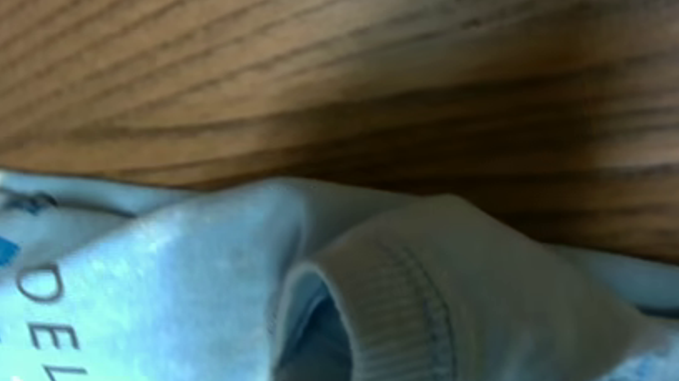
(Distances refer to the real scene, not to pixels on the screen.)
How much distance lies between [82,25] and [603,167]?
144 millimetres

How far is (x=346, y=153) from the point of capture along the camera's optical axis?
0.477 ft

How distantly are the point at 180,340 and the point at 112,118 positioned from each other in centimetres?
7.2

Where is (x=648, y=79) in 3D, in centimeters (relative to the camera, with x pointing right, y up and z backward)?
(6.3, 2.3, -12.3)

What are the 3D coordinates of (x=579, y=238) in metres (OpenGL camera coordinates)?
(0.056, -0.012, -0.138)

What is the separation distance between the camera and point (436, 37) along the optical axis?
131 millimetres

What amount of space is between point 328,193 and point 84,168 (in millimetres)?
95

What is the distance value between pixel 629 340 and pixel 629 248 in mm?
45

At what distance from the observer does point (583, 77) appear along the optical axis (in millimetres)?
126

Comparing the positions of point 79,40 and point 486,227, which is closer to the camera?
point 486,227

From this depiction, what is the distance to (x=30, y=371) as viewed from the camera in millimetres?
149

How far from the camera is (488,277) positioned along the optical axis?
0.09 metres

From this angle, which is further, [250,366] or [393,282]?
[250,366]

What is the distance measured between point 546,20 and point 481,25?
0.51 inches

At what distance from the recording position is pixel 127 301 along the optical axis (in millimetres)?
137

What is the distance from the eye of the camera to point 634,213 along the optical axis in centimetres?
13.3

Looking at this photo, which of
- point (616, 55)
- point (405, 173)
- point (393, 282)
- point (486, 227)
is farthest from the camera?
point (405, 173)

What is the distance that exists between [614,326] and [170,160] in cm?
12.1

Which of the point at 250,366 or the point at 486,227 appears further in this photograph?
the point at 250,366

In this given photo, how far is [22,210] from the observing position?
0.15 m

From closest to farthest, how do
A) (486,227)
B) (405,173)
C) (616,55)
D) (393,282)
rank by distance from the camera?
(393,282) < (486,227) < (616,55) < (405,173)

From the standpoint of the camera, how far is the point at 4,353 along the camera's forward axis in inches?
5.80

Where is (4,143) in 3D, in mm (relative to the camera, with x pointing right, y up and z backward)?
(-119, 17, -178)
